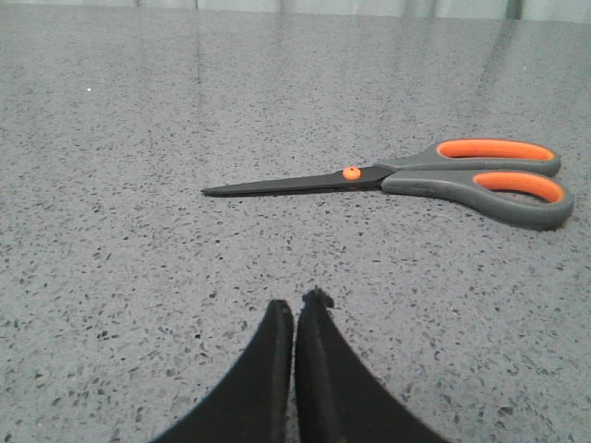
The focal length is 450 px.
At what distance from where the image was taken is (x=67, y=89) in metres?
0.344

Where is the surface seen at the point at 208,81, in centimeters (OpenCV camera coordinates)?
(-7.1, -9.9, 37.0)

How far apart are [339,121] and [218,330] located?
19.3 cm

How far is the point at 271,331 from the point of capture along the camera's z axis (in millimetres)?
94

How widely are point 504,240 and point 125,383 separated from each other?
0.172 m

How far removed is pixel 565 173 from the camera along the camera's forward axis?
27.2 centimetres

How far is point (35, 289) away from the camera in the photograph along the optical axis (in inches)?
6.99

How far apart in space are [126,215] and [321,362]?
0.162 meters

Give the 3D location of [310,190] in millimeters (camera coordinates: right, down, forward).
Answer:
(8, -7, 244)

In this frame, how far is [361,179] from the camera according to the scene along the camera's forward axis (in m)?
0.242

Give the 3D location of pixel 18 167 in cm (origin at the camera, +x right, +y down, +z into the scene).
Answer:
(-15.1, -1.9, 25.0)

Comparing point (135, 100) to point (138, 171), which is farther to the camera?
point (135, 100)

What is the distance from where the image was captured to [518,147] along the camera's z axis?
0.269 m

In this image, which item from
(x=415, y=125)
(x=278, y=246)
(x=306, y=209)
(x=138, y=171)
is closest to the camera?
(x=278, y=246)

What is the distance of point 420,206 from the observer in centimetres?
23.6

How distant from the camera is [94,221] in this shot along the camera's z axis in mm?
213

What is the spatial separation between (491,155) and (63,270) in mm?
236

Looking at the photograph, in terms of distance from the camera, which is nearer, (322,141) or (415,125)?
(322,141)

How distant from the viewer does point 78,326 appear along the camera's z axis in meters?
0.164

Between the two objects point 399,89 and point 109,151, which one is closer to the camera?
point 109,151

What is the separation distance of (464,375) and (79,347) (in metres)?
0.130

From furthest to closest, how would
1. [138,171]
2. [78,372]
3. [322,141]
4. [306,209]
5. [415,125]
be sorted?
[415,125] > [322,141] > [138,171] > [306,209] > [78,372]

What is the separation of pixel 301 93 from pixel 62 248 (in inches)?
8.55
